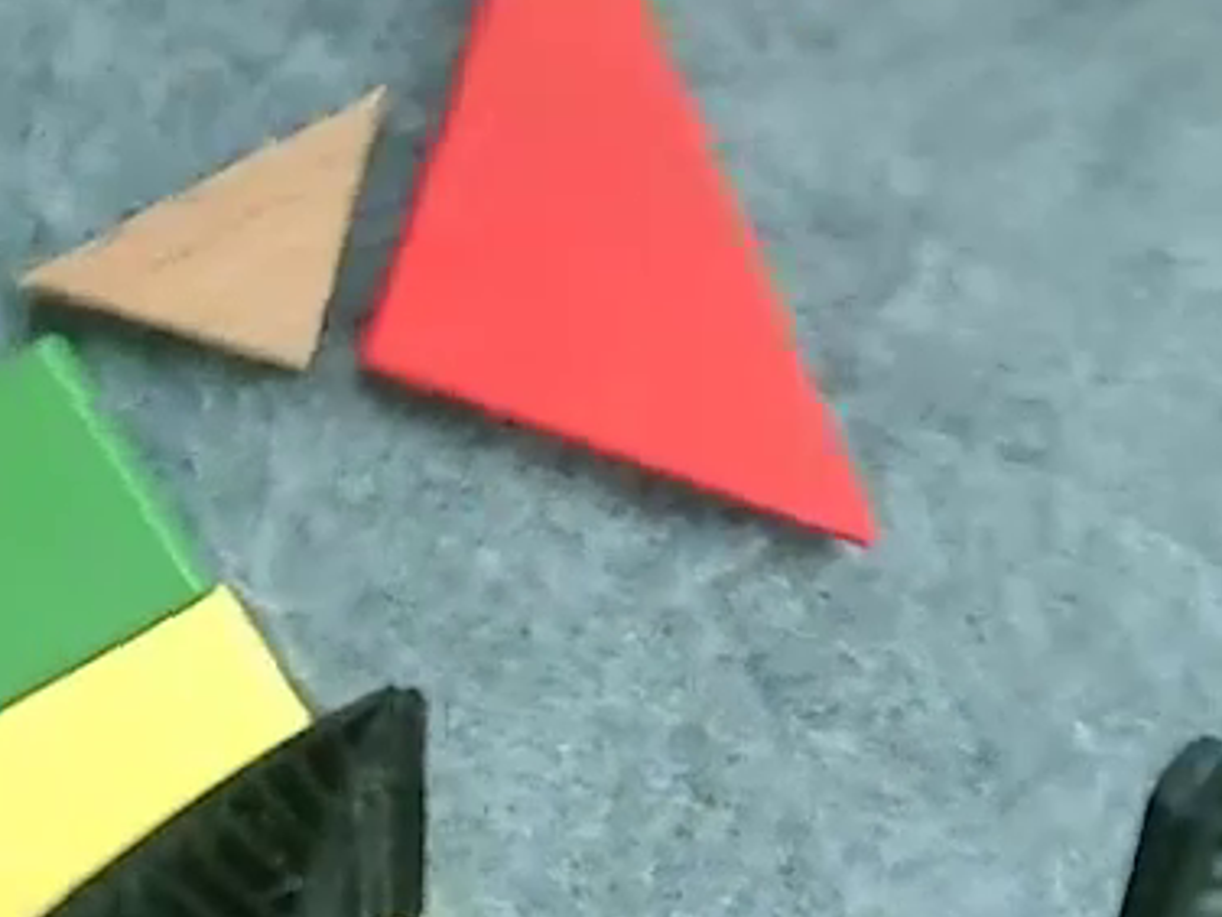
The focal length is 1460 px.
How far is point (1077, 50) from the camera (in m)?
0.189
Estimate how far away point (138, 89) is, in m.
0.175
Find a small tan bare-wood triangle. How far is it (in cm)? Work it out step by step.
Location: (219, 245)
Edge pixels: (201, 184), (299, 368)
Size in pixels = sqrt((299 - 201)**2 + (368 - 184)**2) = 208 px
Physical size ~ 2.4 cm
Depth = focal length * physical size / size in pixels = 1460 * 2.4 / 208 = 16.8 cm
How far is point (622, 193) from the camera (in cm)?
17.4
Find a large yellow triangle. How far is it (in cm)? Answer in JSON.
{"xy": [47, 798], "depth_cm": 17.2}
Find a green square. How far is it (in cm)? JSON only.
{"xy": [1, 528], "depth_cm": 16.9}
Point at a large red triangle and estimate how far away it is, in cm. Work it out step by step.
Location: (583, 212)
Edge pixels: (365, 330), (720, 169)
Size in pixels = sqrt((720 - 365)**2 + (330 - 169)**2) = 390 px
Physical size ~ 4.7 cm
Depth = focal length * physical size / size in pixels = 1460 * 4.7 / 390 = 17.6 cm
